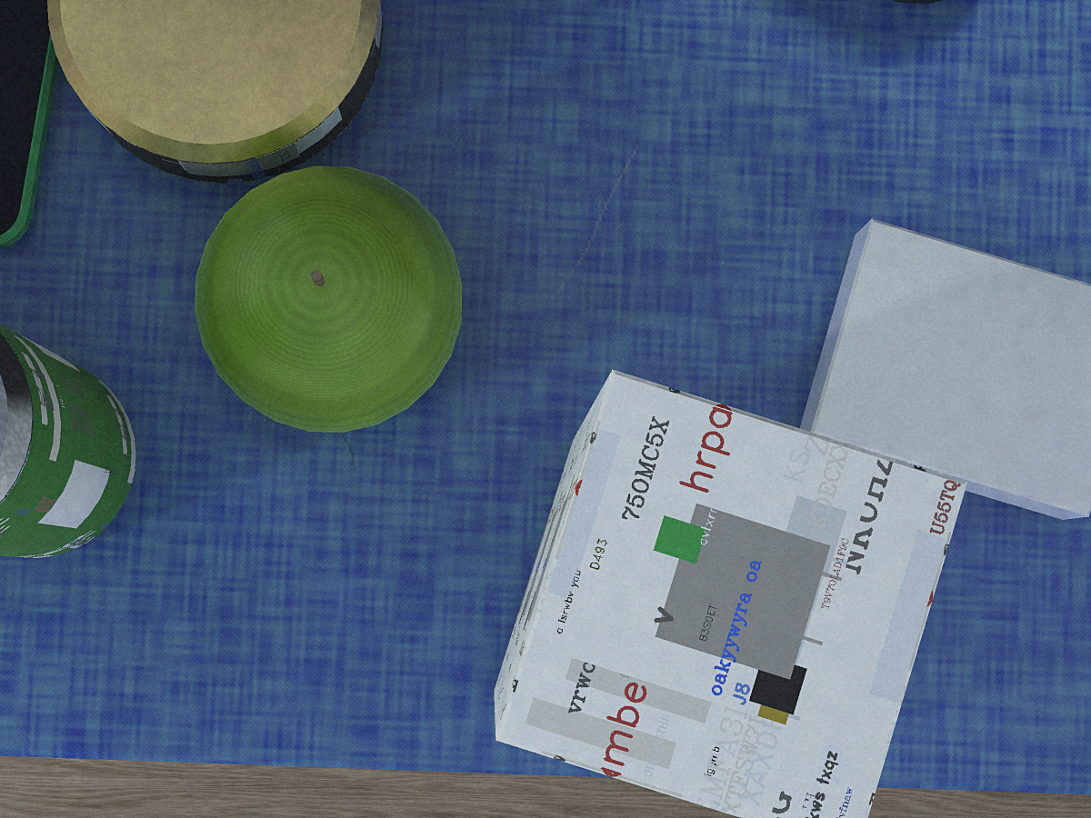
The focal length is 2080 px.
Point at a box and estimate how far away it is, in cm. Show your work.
Position in the image: (725, 606)
Opposite edges: (668, 794), (785, 423)
Size in pixels = sqrt((785 - 668)^2 + (794 - 423)^2) = 389 px
Real size: about 7.0 cm
Distance = focal length * real size / size in pixels = 2080 * 7.0 / 389 = 37.4 cm
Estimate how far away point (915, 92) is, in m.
0.571
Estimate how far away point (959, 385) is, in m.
0.538
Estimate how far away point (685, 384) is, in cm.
56.3
